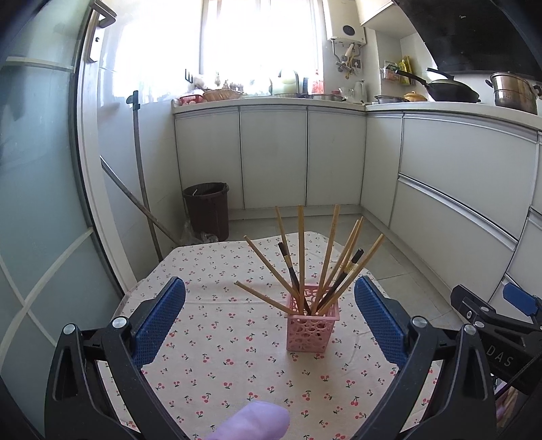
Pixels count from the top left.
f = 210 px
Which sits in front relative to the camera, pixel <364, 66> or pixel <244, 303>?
pixel <244, 303>
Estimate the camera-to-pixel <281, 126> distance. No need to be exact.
1153 mm
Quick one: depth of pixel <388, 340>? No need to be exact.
68 mm
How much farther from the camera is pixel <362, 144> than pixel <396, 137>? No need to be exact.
340 mm
